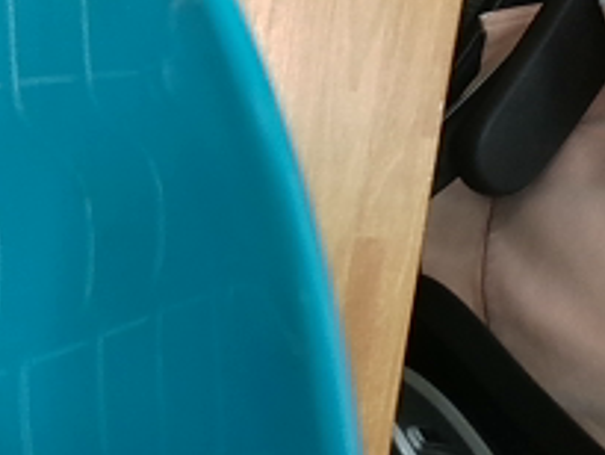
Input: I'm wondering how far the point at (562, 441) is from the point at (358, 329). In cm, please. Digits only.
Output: 17.9
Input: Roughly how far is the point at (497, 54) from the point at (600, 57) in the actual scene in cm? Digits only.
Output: 13.8
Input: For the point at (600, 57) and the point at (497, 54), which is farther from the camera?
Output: point at (497, 54)
